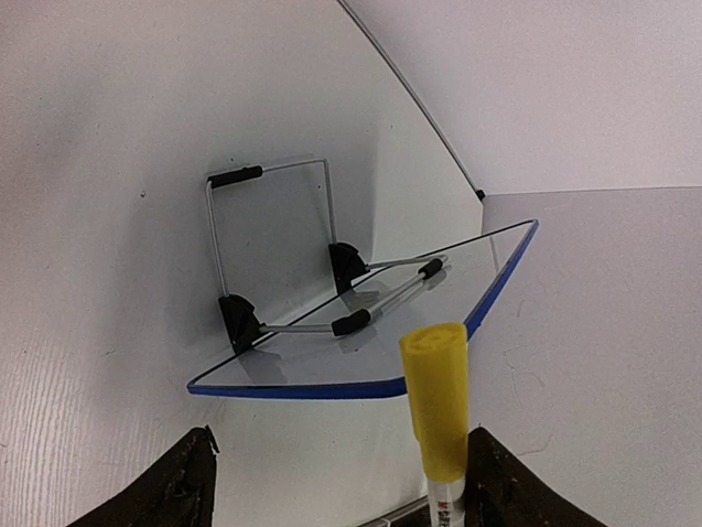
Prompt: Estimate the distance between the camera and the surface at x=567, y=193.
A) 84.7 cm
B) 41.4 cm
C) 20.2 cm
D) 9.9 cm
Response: A) 84.7 cm

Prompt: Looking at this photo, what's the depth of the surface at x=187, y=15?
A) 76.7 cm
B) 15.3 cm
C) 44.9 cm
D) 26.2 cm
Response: D) 26.2 cm

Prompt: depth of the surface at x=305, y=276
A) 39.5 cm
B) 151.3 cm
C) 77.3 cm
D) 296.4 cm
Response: A) 39.5 cm

